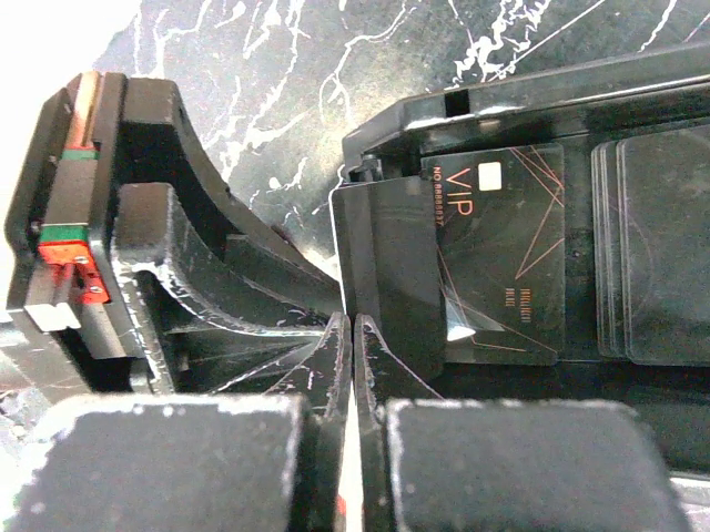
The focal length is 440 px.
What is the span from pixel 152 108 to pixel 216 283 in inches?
1.85

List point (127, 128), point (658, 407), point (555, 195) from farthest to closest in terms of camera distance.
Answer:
point (555, 195) → point (658, 407) → point (127, 128)

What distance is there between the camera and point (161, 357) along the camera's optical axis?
0.108m

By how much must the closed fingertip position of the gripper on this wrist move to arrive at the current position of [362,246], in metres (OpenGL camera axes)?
(0.003, 0.028, -0.004)

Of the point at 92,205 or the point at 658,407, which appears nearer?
the point at 92,205

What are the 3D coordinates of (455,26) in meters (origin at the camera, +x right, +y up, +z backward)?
(0.042, 0.106, -0.187)

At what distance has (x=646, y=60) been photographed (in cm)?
10.0

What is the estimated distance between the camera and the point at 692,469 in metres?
0.120

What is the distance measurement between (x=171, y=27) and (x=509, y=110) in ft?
0.702

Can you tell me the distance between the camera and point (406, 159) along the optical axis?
6.74 inches

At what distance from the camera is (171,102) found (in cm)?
11.1

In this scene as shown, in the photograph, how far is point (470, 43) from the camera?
18.6 cm

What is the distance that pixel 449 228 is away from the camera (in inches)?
7.38

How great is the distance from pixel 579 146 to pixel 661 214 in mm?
39

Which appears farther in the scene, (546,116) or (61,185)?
(546,116)

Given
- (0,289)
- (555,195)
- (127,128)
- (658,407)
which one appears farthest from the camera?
(555,195)

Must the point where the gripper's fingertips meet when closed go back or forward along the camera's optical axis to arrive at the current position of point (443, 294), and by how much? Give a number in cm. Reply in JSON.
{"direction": "forward", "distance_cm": 4.5}

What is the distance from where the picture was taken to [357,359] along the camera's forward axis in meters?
0.103

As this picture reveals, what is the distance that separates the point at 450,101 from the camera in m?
0.118

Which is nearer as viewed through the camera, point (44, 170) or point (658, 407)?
point (44, 170)

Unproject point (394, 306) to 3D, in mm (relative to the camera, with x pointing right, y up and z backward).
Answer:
(13, -14, -168)

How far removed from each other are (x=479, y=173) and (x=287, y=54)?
4.61 inches

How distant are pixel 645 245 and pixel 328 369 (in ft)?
0.445

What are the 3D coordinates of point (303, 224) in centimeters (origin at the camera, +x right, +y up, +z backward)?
(-3.0, 2.5, -23.3)

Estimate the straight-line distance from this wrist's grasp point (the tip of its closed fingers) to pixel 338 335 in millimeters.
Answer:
29

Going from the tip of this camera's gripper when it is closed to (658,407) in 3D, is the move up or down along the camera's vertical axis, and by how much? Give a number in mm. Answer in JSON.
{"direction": "down", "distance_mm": 28}
